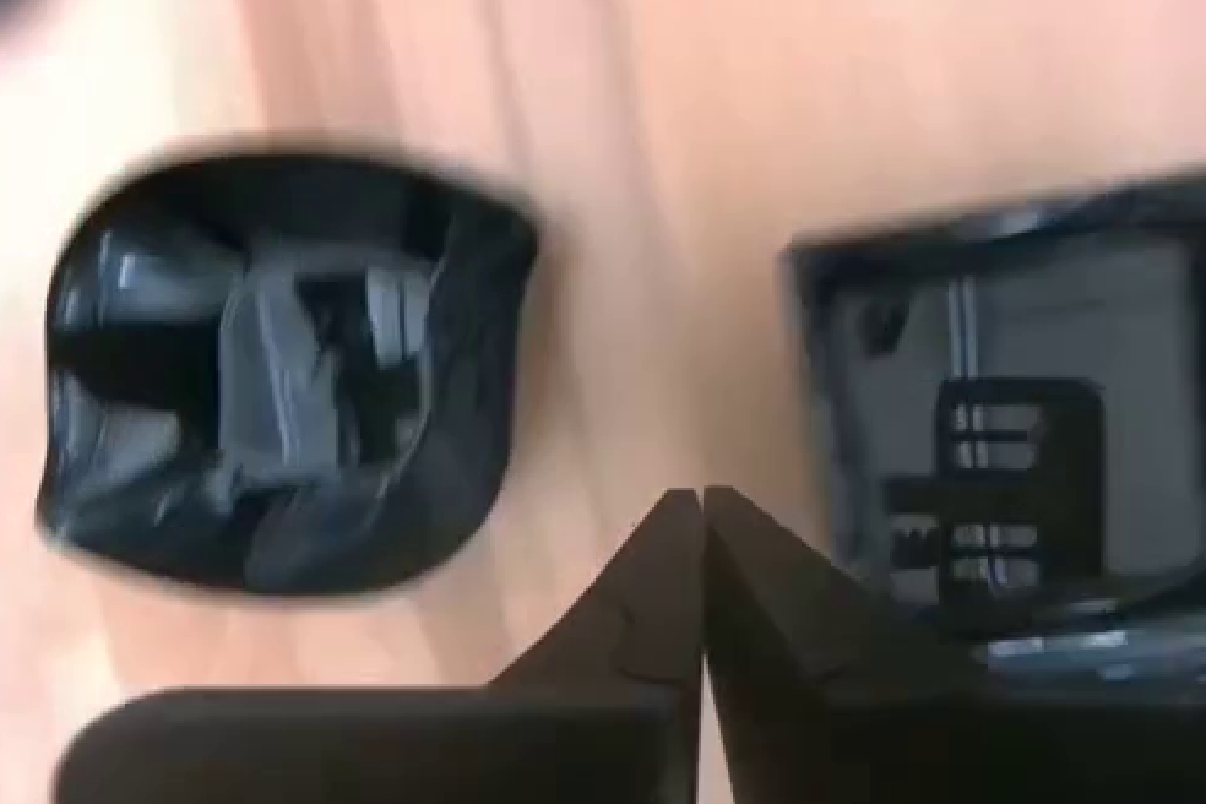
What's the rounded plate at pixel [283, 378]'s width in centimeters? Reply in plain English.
Just about 8.4 centimetres.
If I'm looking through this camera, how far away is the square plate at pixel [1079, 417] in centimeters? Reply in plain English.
Close to 10.1 centimetres.
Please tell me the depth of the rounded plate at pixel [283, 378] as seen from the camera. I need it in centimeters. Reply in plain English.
Roughly 14.1 centimetres from the viewpoint.
